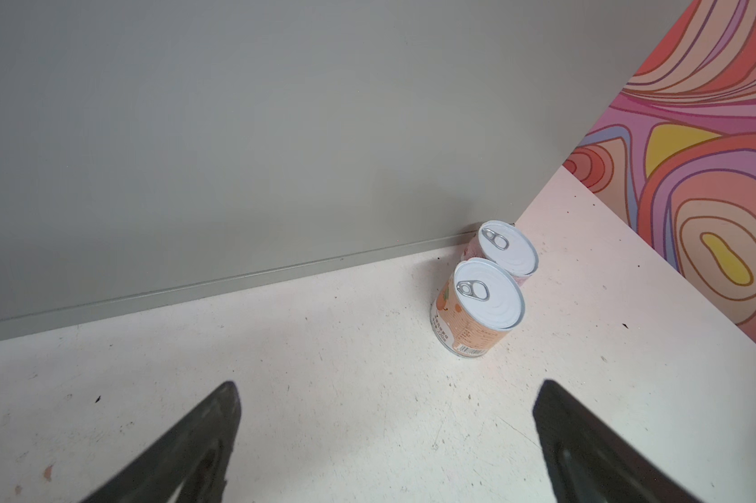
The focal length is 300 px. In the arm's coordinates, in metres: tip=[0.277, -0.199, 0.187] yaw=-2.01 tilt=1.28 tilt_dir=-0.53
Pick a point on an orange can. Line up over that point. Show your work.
Orange can: at (480, 308)
Where the gripper would land: (309, 492)
Offset right in the picture ~ 0.125 m
Offset up in the picture ~ 0.119 m
Picture right, in the arm's axes = (cos(yaw), sin(yaw)) = (cos(-2.01), sin(-2.01)) = (-0.425, -0.905)
Picture up, in the arm's axes = (-sin(yaw), cos(yaw)) = (0.905, -0.425)
Move = offset right * picture right + offset up * picture up = 0.125 * (-0.425, -0.905) + 0.119 * (0.905, -0.425) = (0.055, -0.164) m
Target = tip + move = (0.277, -0.199) + (0.055, -0.164) = (0.332, -0.363) m
Distance to move = sqrt(0.055**2 + (-0.164)**2) = 0.173 m
Already lined up (within 0.02 m)? 0.173 >= 0.02, so no
